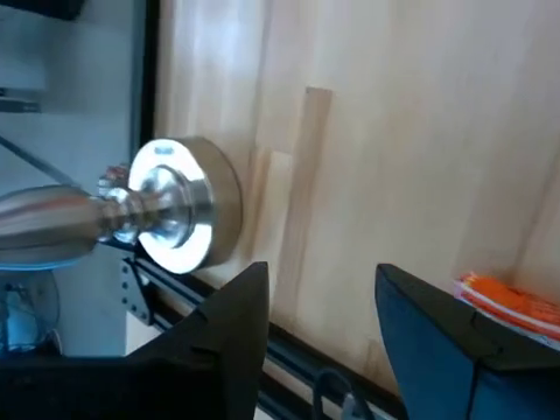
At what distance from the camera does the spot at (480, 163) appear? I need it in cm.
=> About 21.5 centimeters.
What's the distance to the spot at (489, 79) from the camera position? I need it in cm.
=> About 20.6 centimeters.
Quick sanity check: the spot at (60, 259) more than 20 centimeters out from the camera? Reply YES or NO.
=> YES.
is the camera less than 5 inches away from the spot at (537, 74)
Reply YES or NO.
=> NO.
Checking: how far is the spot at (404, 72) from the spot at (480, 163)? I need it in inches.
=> About 2.9 inches.
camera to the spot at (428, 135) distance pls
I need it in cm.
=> About 23.1 centimeters.
